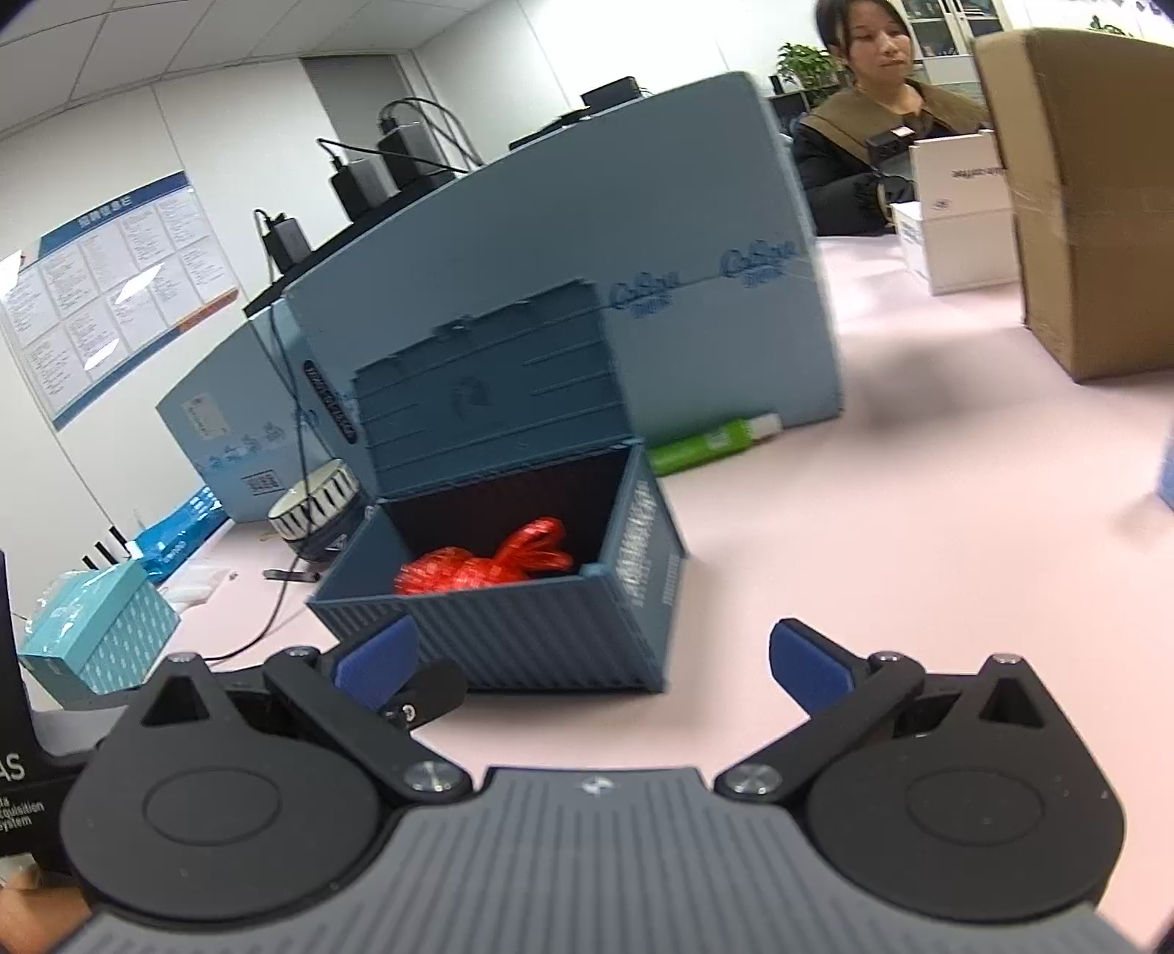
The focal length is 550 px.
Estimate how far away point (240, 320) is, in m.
2.206
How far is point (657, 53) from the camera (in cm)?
290.4
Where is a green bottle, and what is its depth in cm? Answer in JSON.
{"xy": [735, 435], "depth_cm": 42.4}
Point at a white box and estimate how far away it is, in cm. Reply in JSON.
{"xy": [960, 253], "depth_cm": 47.7}
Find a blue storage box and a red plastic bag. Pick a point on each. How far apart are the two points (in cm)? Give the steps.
Blue storage box: at (495, 425), depth ≈ 34.9 cm
Red plastic bag: at (450, 568), depth ≈ 34.0 cm
Gap in the image plane ≈ 9.6 cm
Depth gap = 34.9 - 34.0 = 0.9 cm
Distance = √(gap in the image plane² + depth gap²) = √(9.6² + 0.9²) = 9.6 cm
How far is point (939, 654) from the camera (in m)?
0.221
